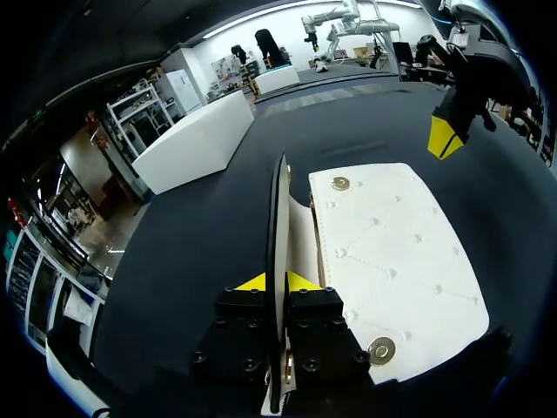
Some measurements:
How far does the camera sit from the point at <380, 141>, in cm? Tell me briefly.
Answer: 32.8 centimetres, roughly.
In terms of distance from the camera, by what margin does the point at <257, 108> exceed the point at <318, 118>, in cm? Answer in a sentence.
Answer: It's 54.2 centimetres deeper.
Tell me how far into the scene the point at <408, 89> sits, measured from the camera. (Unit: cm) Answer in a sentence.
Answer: It's roughly 55.2 centimetres from the lens.
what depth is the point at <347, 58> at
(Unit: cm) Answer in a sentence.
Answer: The point at <347, 58> sits about 337.4 centimetres away.
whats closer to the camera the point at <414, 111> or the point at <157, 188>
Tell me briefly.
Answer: Going with the point at <414, 111>.
